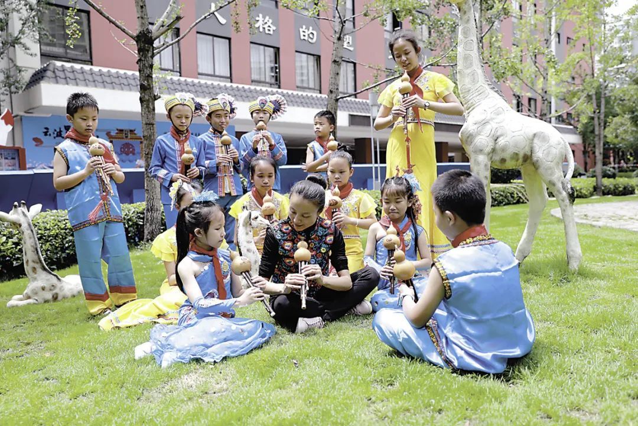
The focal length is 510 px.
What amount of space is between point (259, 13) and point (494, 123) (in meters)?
14.3

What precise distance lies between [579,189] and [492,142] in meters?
13.5

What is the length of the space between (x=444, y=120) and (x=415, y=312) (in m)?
20.5

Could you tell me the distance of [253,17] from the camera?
54.9ft

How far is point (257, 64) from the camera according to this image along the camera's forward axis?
17531 mm

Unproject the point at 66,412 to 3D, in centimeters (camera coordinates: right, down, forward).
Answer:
(-131, 103, 262)

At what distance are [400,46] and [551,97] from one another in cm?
2185

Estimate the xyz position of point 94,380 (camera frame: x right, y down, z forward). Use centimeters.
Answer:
(-134, 100, 302)

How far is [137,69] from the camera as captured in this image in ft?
48.9

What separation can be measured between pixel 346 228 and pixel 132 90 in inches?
408

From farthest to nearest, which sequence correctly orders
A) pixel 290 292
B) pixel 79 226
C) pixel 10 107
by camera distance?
pixel 10 107, pixel 79 226, pixel 290 292

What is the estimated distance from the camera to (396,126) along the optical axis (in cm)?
479

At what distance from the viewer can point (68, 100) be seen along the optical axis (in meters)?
4.59

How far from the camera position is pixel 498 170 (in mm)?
20344

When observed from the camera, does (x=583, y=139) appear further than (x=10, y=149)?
Yes

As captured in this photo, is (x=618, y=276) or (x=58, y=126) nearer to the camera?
(x=618, y=276)

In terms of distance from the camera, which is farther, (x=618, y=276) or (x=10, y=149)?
(x=10, y=149)

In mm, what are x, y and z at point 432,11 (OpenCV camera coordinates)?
(2861, -5069, 12734)

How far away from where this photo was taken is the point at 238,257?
10.7ft

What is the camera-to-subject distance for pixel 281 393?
8.68ft

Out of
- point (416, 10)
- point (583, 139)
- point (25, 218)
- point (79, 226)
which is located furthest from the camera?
point (583, 139)

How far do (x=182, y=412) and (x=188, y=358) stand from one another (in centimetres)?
68

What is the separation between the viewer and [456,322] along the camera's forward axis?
273cm
